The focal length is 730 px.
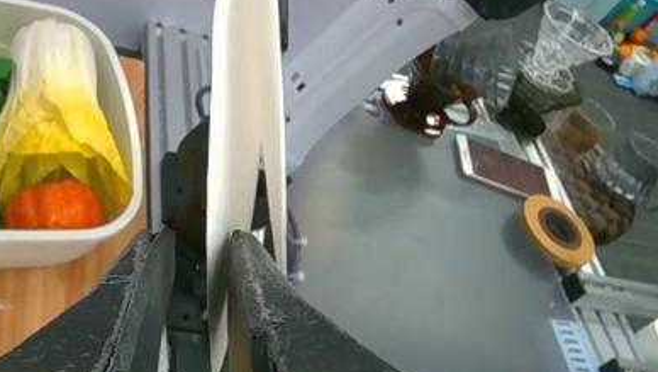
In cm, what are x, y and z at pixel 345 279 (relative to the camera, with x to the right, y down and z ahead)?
(1.2, 9.4, 76.1)

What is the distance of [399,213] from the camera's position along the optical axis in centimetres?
87.0

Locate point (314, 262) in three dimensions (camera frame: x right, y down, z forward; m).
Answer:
(-0.018, 0.077, 0.754)

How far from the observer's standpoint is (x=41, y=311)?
1.878ft

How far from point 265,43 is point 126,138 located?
0.50 m

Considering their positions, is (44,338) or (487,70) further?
(487,70)

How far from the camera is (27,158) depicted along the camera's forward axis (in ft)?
1.79

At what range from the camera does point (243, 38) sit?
5.77 inches

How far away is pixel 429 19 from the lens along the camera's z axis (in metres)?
0.53

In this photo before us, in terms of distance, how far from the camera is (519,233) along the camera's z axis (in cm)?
95.7

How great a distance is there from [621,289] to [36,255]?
2.270 ft

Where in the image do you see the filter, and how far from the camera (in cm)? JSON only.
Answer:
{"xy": [245, 50], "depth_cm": 14.8}

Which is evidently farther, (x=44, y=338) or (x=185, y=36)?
(x=185, y=36)

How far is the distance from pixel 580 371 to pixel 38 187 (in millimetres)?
607

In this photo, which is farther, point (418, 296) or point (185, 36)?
point (185, 36)

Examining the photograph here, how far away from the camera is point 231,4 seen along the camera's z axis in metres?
0.14

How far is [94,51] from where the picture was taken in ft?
2.25

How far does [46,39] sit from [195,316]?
282 mm
